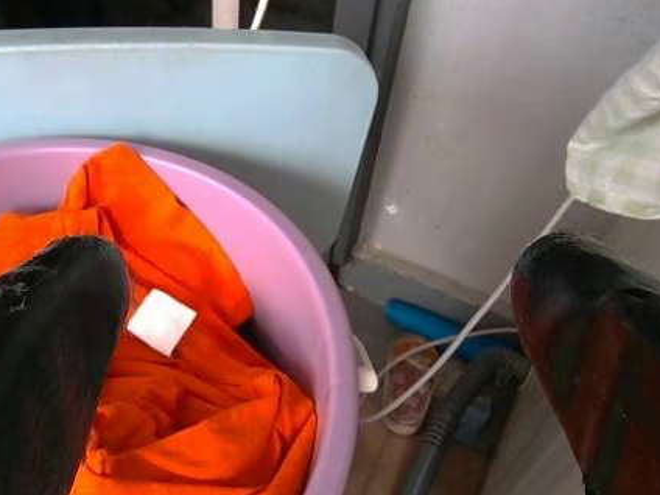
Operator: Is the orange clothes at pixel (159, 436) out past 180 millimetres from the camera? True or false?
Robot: True
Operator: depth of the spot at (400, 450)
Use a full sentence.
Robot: In camera coordinates, the spot at (400, 450) has a depth of 912 millimetres.
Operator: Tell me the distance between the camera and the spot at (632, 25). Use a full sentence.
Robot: The spot at (632, 25) has a depth from the camera of 696 millimetres.
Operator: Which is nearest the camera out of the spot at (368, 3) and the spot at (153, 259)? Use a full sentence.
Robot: The spot at (368, 3) and the spot at (153, 259) differ in depth, and the closer of them is the spot at (153, 259).
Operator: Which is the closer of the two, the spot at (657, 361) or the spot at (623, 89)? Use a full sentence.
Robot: Comparing the spot at (657, 361) with the spot at (623, 89), the nearer to the camera is the spot at (657, 361).
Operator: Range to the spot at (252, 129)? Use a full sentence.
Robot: The camera is separated from the spot at (252, 129) by 431 millimetres.
